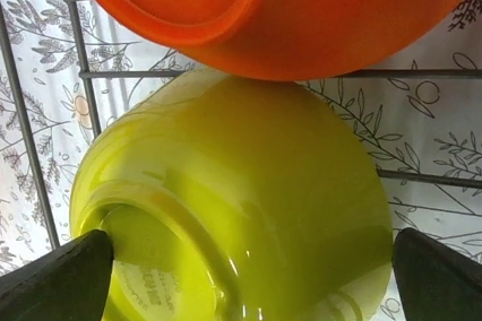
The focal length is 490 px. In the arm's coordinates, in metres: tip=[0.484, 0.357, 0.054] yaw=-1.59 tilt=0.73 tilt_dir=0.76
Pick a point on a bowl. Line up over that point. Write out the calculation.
Bowl: at (235, 201)
Where the gripper would land: (253, 238)
Gap right in the image ≈ 0.010 m, ignoring height (the point only appears left of the landing spot because of the viewpoint)
Gap up in the image ≈ 0.023 m
Image right, in the arm's axes = (cos(yaw), sin(yaw)) = (cos(-1.59), sin(-1.59)) = (-0.019, -1.000)
Image up, in the arm's axes = (-sin(yaw), cos(yaw)) = (1.000, -0.019)
Move = gap right × image right + gap up × image up = 0.010 × (-0.019, -1.000) + 0.023 × (1.000, -0.019) = (0.023, -0.010) m
Goal = tip + move = (0.484, 0.357) + (0.023, -0.010) = (0.507, 0.347) m
Distance to move = √(0.023² + (-0.010)²) = 0.025 m
Lined up to begin with (within 0.02 m)? 0.025 ≥ 0.02, so no
